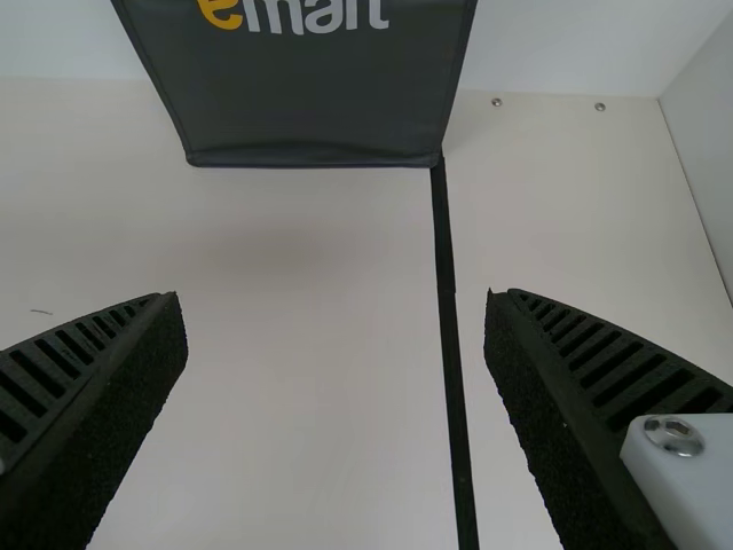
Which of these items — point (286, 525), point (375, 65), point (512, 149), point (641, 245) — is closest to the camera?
point (286, 525)

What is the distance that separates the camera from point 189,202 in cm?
50.5

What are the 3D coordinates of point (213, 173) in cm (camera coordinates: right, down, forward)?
(-17.9, -11.8, 52.3)

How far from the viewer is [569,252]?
1.636ft

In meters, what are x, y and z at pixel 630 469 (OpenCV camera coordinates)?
(0.037, 0.028, 0.063)

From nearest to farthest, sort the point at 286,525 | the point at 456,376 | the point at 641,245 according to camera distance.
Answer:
the point at 286,525 → the point at 456,376 → the point at 641,245

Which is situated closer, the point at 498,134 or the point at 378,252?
the point at 378,252

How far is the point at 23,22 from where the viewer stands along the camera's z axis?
51.1 cm

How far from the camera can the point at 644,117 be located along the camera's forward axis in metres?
0.593

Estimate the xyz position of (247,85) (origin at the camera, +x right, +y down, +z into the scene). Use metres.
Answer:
(-0.111, -0.177, 0.418)

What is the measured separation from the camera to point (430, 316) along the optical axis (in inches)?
18.08

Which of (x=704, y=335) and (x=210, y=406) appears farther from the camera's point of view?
(x=704, y=335)

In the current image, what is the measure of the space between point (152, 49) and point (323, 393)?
1.127 ft

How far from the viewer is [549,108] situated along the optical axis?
23.31 inches

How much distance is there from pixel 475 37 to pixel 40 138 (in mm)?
535

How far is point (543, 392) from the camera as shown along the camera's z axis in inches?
3.23

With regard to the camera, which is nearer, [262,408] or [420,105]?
[262,408]

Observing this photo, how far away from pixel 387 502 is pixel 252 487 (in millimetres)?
117

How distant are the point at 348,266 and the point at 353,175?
119mm

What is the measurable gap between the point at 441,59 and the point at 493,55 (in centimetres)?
19.3

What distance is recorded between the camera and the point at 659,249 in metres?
0.506

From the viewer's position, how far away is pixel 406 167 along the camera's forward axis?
0.537 metres

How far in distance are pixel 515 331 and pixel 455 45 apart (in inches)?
14.31
